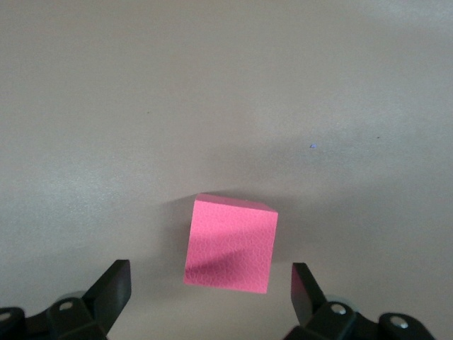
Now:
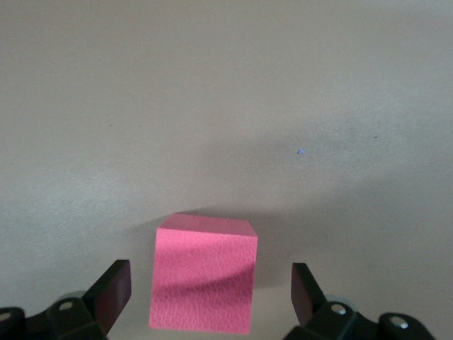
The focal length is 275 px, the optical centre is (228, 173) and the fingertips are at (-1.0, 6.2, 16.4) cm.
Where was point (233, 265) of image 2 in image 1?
[256, 234]
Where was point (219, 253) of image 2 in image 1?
[245, 224]
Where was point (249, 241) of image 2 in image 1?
[271, 215]
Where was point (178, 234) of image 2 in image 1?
[213, 205]
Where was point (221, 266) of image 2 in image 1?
[246, 235]
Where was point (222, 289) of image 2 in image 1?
[247, 254]
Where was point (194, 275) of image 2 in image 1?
[223, 241]
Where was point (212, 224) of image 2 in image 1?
[236, 202]
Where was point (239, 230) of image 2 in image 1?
[261, 207]
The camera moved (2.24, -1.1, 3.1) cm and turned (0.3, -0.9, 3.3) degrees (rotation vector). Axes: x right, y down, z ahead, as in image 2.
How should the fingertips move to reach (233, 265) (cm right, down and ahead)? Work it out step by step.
Match in image 1: (256, 234)
Lens distortion: small
Without the rotation = (256, 234) rotated by (-0.3, 0.9, -3.3) degrees = (264, 234)
Disparity in x = 264 − 233 = 31 px
Pixels from centre = 264 − 228 = 36 px
Depth = (focal length × move right − pixels from centre × move ahead) ÷ disparity = (275 × 2.24 − 36 × 3.1) ÷ 31 = (616 − 111.6) ÷ 31 = 504.4 ÷ 31 = 16.3 cm
Right of the camera = (x − centre x) × depth ÷ focal length = (233 − 228) × 16.3 ÷ 275 = 0.3 cm
Down from the camera = (y − centre y) × depth ÷ focal length = (265 − 173) × 16.3 ÷ 275 = 5.5 cm
From the fingertips = (right, down, depth) − fingertips = (0.3, 5.5, 16.3) − (-1.0, 6.2, 16.4) = (1.3, -0.7, -0.1) cm
If I closed now, would that point be between the fingertips? yes
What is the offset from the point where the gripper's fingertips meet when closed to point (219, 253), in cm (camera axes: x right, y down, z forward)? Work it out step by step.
Match in image 1: (245, 224)
Lens distortion: small
Without the rotation = (245, 224) rotated by (-0.3, 0.9, -3.3) degrees = (252, 224)
Disparity in x = 252 − 219 = 33 px
Pixels from centre = 252 − 228 = 24 px
Depth = (focal length × move right − pixels from centre × move ahead) ÷ disparity = (275 × 2.24 − 24 × 3.1) ÷ 33 = (616 − 74.4) ÷ 33 = 541.6 ÷ 33 = 16.4 cm
Right of the camera = (x − centre x) × depth ÷ focal length = (219 − 228) × 16.4 ÷ 275 = -0.5 cm
Down from the camera = (y − centre y) × depth ÷ focal length = (253 − 173) × 16.4 ÷ 275 = 4.8 cm
From the fingertips = (right, down, depth) − fingertips = (-0.5, 4.8, 16.4) − (-1.0, 6.2, 16.4) = (0.5, -1.4, 0.0) cm
If I closed now, would that point be between the fingertips? maybe
